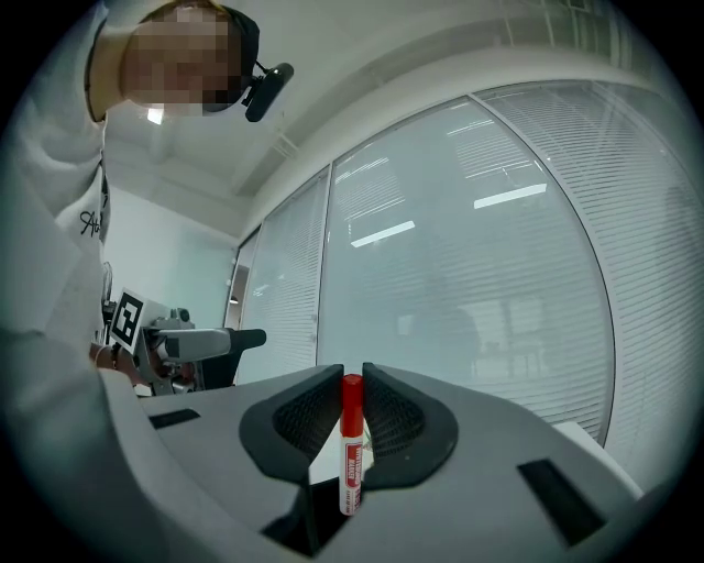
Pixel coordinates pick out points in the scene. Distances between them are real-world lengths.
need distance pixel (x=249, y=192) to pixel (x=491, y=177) The distance is about 345.1 centimeters.
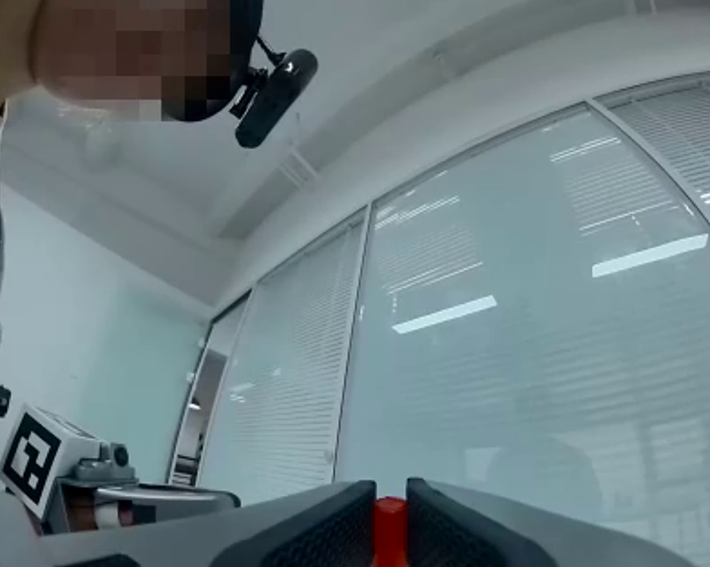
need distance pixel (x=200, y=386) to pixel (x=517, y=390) The distance is about 246.3 centimeters.
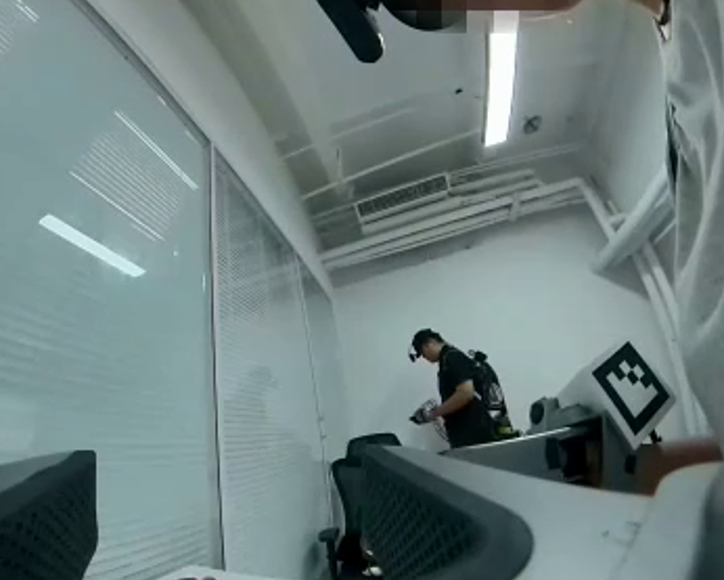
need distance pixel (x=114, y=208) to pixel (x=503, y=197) The distance is about 331.6 centimeters.
